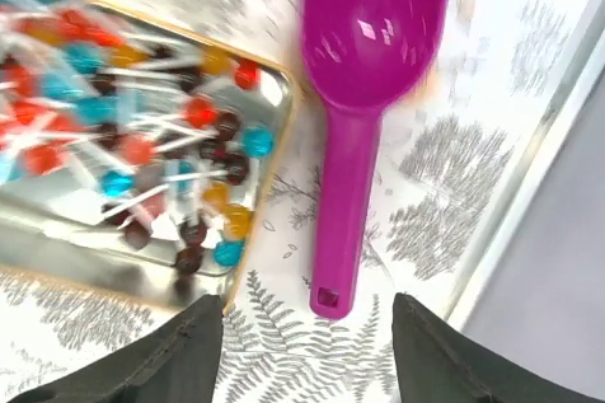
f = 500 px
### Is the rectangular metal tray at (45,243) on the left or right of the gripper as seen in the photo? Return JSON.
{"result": "left"}

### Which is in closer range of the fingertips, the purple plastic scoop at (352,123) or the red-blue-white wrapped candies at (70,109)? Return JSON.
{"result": "purple plastic scoop"}

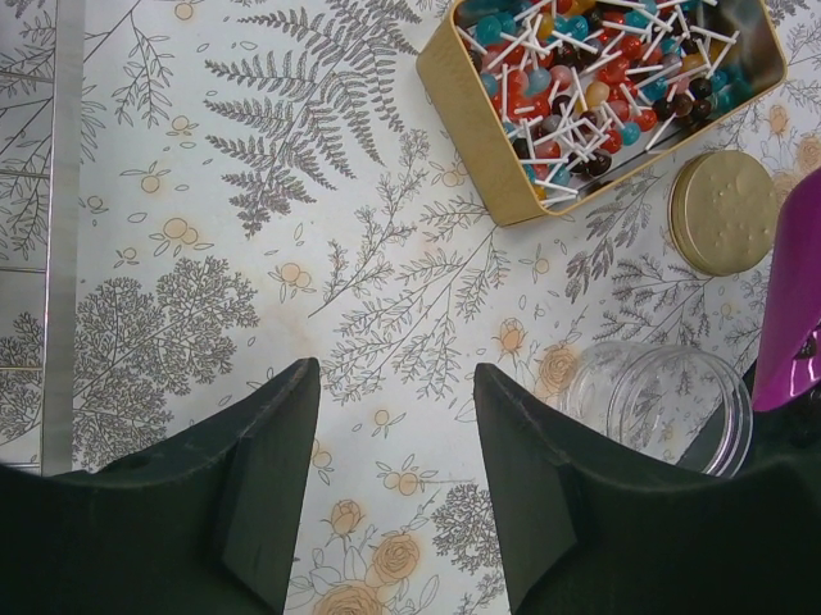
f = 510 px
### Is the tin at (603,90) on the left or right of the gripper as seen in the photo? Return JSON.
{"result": "right"}

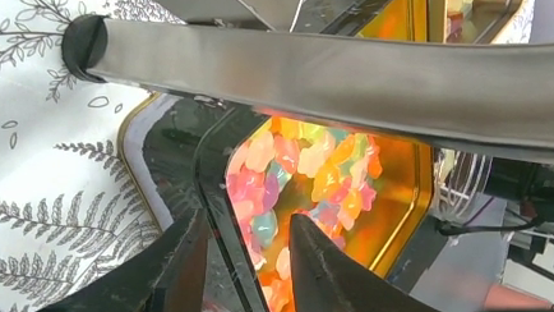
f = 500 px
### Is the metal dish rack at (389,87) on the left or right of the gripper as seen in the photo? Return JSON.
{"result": "right"}

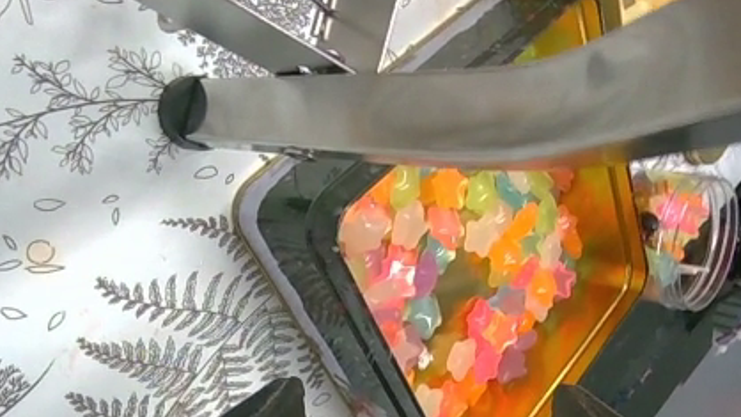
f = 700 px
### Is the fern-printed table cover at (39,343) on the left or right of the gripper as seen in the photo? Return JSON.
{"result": "left"}

